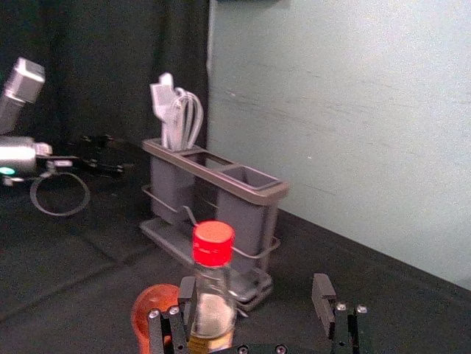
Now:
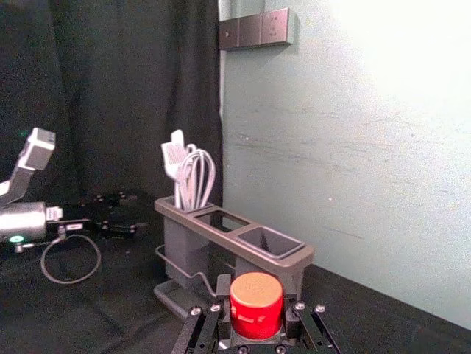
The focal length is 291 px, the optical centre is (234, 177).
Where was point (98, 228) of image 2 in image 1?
[86, 166]
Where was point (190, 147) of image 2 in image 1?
[178, 90]
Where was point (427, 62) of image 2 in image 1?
[413, 25]
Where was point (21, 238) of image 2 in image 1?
[11, 171]
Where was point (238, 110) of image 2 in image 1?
[225, 65]
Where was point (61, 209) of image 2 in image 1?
[49, 146]
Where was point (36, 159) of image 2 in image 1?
[26, 91]
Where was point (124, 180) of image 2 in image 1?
[108, 129]
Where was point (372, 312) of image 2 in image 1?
[336, 251]
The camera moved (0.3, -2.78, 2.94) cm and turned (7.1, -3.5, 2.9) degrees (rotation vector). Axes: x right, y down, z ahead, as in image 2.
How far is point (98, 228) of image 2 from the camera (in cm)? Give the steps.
Match in image 1: (86, 166)
Lens distortion: small
With the camera's turn undone = (86, 166) rotated by (-7.1, 3.5, -2.9) degrees = (108, 209)
Parallax in y = 209 − 228 = -19 px
Pixels from centre = 209 − 177 = 32 px
Depth = (focal length × move down − pixels from centre × move ahead) / parallax = (291 × (-2.78) − 32 × 2.94) / (-19) = (-808.98 − 94.08) / (-19) = -903.06 / (-19) = 47.5 cm
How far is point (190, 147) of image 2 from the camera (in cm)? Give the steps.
Match in image 1: (178, 90)
Lens distortion: small
With the camera's turn undone = (178, 90) rotated by (-7.1, 3.5, -2.9) degrees = (194, 131)
Parallax in y = 131 − 147 = -16 px
Pixels from centre = 131 − 177 = -46 px
Depth = (focal length × move down − pixels from centre × move ahead) / parallax = (291 × (-2.78) − (-46) × 2.94) / (-16) = (-808.98 − (-135.24)) / (-16) = -673.74 / (-16) = 42.1 cm
